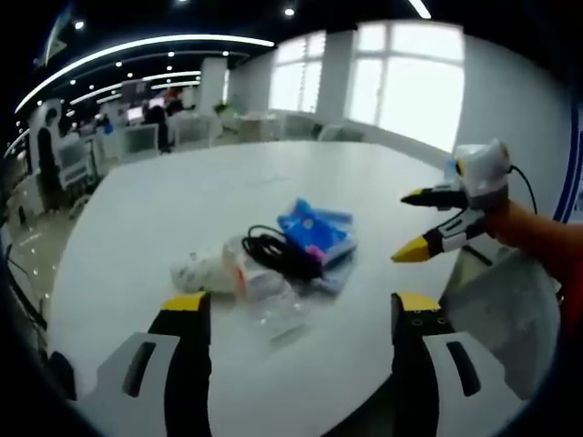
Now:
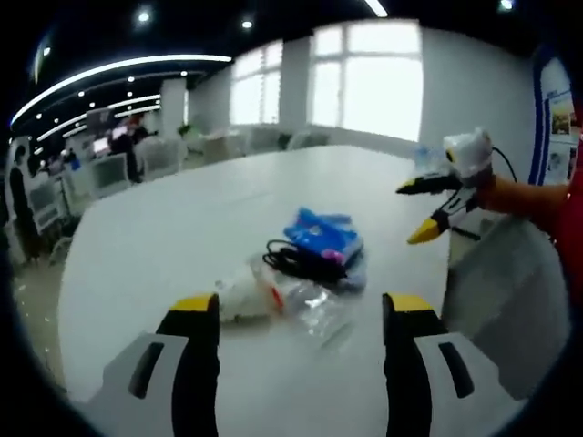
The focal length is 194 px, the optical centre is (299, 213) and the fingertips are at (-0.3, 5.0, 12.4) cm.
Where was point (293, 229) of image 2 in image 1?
[287, 219]
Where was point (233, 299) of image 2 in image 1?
[200, 272]
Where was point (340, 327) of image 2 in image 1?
[298, 326]
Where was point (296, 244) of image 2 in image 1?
[285, 234]
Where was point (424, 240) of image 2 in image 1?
[408, 261]
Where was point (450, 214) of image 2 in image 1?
[445, 237]
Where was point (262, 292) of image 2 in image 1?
[229, 271]
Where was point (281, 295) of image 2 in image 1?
[244, 278]
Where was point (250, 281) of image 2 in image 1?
[218, 258]
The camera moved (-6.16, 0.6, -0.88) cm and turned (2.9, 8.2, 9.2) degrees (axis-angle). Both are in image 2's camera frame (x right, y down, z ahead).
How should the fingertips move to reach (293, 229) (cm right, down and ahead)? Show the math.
In image 1: (287, 219)
Lens distortion: small
With the camera's turn undone = (287, 219) rotated by (-2.9, -8.2, -9.2) degrees = (261, 233)
Shift in x = 261 - 293 = -32 px
Pixels from centre = 261 - 299 = -38 px
Depth = (focal length · move right - pixels from centre · move ahead) / shift = (194 · (-6.16) - (-38) · (-0.88)) / (-32) = (-1195.04 - 33.44) / (-32) = -1228.48 / (-32) = 38.4 cm
Right of the camera ≈ -1.1 cm
Down from the camera ≈ 3.3 cm
Offset = (right, down, depth) - fingertips = (-1.1, 3.3, 38.4) - (-0.3, 5.0, 12.4) = (-0.8, -1.7, 26.0) cm
Between the fingers? no
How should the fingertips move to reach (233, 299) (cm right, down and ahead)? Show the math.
In image 1: (200, 272)
Lens distortion: too large to triangulate
Depth by eye ≈ 19.8 cm
Right of the camera ≈ -7.5 cm
Down from the camera ≈ 10.0 cm
Offset = (right, down, depth) - fingertips = (-7.5, 10.0, 19.8) - (-0.3, 5.0, 12.4) = (-7.2, 5.0, 7.4) cm
Between the fingers? no
